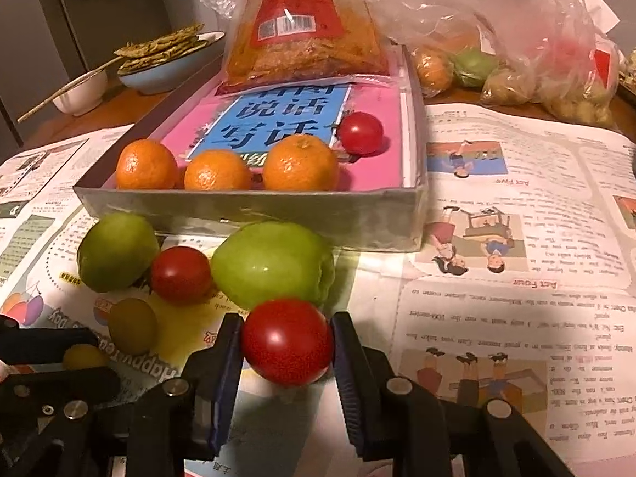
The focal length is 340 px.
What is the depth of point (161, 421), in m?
0.07
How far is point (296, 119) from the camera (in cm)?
26.7
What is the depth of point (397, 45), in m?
0.30
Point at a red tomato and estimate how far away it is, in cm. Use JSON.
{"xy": [287, 343], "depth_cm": 10.2}
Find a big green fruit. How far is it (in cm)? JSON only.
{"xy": [274, 264], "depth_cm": 13.1}
